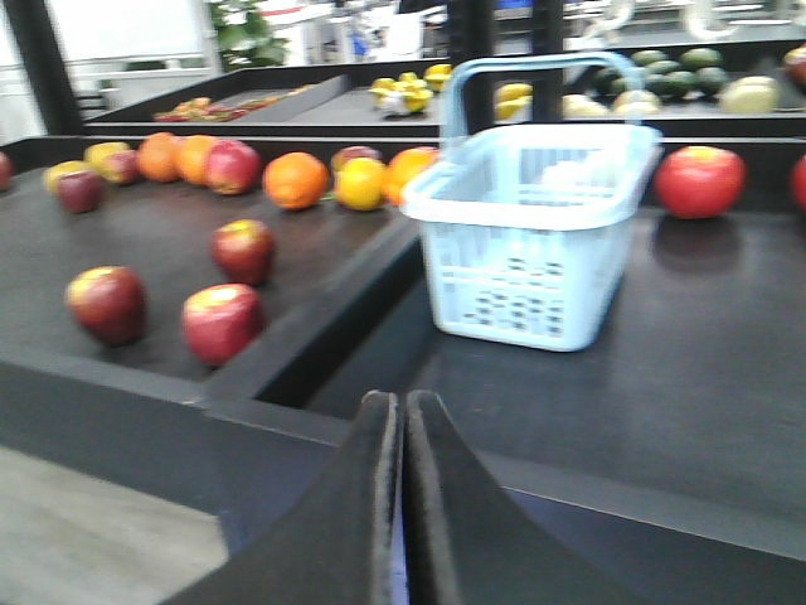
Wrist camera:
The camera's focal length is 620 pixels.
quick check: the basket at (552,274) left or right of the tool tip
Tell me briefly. Right!
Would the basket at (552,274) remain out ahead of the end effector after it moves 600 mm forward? No.
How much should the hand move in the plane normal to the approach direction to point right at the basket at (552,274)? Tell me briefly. Move 136 mm right and 113 mm down.
